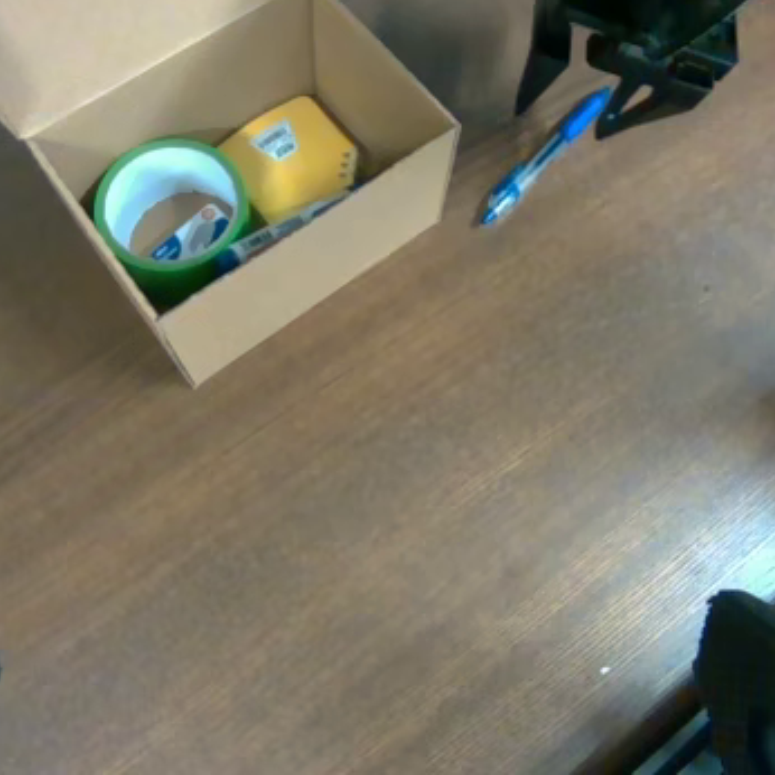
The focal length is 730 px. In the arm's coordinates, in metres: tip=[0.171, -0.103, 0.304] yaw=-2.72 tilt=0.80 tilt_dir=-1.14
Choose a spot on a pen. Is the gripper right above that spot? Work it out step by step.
Pen: pixel (525, 171)
Where the gripper would land: (349, 634)
Error right in the image ~ 0.112 m
Error up in the image ~ 0.291 m
Image right, in the arm's axes = (cos(yaw), sin(yaw)) = (cos(-2.72), sin(-2.72)) = (-0.912, -0.409)
Image up, in the arm's axes = (-sin(yaw), cos(yaw)) = (0.409, -0.912)
Move = error right * image right + error up * image up = 0.112 * (-0.912, -0.409) + 0.291 * (0.409, -0.912) = (0.017, -0.311) m
New position = tip + move = (0.171, -0.103) + (0.017, -0.311) = (0.188, -0.414) m
Distance to move = sqrt(0.017**2 + (-0.311)**2) = 0.311 m
Lined up (within 0.02 m)? 0.311 >= 0.02, so no
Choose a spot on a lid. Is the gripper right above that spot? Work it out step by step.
Lid: pixel (52, 32)
Where the gripper would land: (349, 634)
Error right in the image ~ -0.165 m
Error up in the image ~ 0.302 m
Image right, in the arm's axes = (cos(yaw), sin(yaw)) = (cos(-2.72), sin(-2.72)) = (-0.912, -0.409)
Image up, in the arm's axes = (-sin(yaw), cos(yaw)) = (0.409, -0.912)
Move = error right * image right + error up * image up = -0.165 * (-0.912, -0.409) + 0.302 * (0.409, -0.912) = (0.274, -0.208) m
New position = tip + move = (0.171, -0.103) + (0.274, -0.208) = (0.445, -0.311) m
Distance to move = sqrt(0.274**2 + (-0.208)**2) = 0.344 m
Lined up (within 0.02 m)? 0.344 >= 0.02, so no
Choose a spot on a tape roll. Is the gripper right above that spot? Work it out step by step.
Tape roll: pixel (166, 169)
Where the gripper would land: (349, 634)
Error right in the image ~ -0.119 m
Error up in the image ~ 0.272 m
Image right, in the arm's axes = (cos(yaw), sin(yaw)) = (cos(-2.72), sin(-2.72)) = (-0.912, -0.409)
Image up, in the arm's axes = (-sin(yaw), cos(yaw)) = (0.409, -0.912)
Move = error right * image right + error up * image up = -0.119 * (-0.912, -0.409) + 0.272 * (0.409, -0.912) = (0.220, -0.199) m
New position = tip + move = (0.171, -0.103) + (0.220, -0.199) = (0.391, -0.302) m
Distance to move = sqrt(0.220**2 + (-0.199)**2) = 0.297 m
Lined up (within 0.02 m)? 0.297 >= 0.02, so no
